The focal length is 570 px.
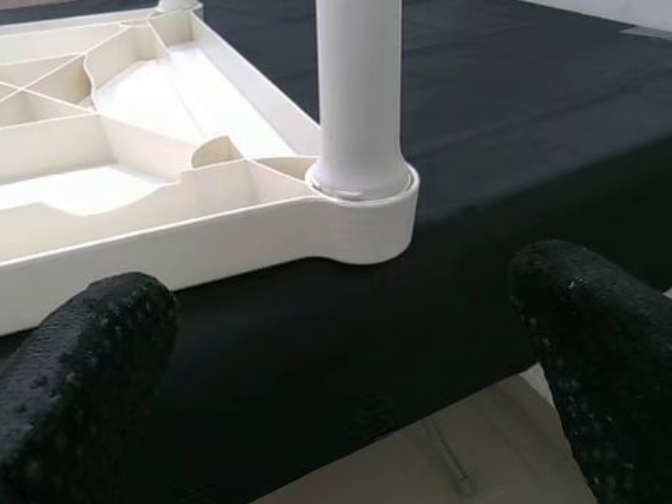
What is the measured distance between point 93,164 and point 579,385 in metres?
0.32

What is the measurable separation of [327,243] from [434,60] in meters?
0.36

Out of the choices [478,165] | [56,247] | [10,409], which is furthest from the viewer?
[478,165]

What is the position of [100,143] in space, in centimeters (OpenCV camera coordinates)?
(-14.2, -6.6, 33.3)

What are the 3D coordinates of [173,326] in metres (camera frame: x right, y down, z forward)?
(-0.029, 0.013, 0.100)

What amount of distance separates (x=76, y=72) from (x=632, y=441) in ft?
1.53

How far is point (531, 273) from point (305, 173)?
0.19 m

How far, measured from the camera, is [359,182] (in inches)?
9.58

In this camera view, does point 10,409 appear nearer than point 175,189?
Yes

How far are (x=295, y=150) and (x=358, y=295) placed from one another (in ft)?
0.42

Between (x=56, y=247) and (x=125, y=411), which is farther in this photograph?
(x=56, y=247)

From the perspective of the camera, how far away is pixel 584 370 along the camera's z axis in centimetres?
8.2

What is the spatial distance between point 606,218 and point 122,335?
1.022 ft

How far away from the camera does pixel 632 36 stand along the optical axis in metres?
0.60

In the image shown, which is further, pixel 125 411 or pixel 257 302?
pixel 257 302

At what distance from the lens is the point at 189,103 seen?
0.41 m

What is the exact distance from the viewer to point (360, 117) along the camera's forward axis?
230 millimetres

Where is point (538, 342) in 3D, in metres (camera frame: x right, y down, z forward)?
(0.033, 0.015, 0.095)

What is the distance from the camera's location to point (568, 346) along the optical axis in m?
0.09

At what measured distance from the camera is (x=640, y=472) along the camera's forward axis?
7.1 cm

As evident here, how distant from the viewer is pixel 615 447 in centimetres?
7.5

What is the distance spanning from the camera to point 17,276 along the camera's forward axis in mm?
195

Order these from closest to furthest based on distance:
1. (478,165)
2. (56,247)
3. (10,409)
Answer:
(10,409) → (56,247) → (478,165)
